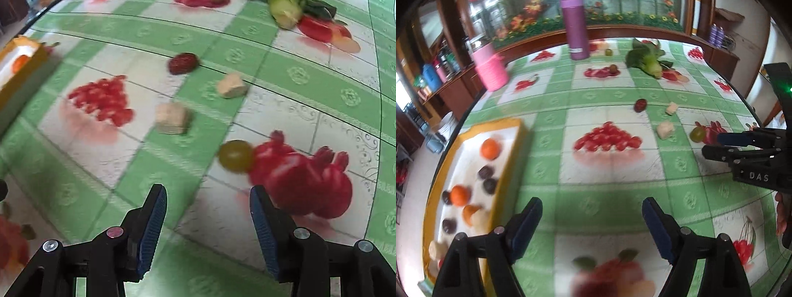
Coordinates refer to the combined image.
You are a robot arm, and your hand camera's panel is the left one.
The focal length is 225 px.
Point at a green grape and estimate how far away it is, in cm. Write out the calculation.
Position in the image: (237, 155)
Edges: (217, 153), (253, 159)
Size in the image = sqrt((253 - 217)^2 + (159 - 153)^2) = 36 px
True size: about 2.7 cm
Distance from the camera = focal length * true size / size in the image = 225 * 2.7 / 36 = 16.9 cm
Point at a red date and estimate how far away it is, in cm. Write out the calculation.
Position in the image: (184, 62)
Edges: (167, 67), (199, 60)
Size in the image = sqrt((199 - 167)^2 + (67 - 60)^2) = 33 px
True size: about 3.0 cm
Distance from the camera = focal length * true size / size in the image = 225 * 3.0 / 33 = 20.5 cm
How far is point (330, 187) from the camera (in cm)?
14.6
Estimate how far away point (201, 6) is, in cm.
27.5
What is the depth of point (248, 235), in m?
0.136
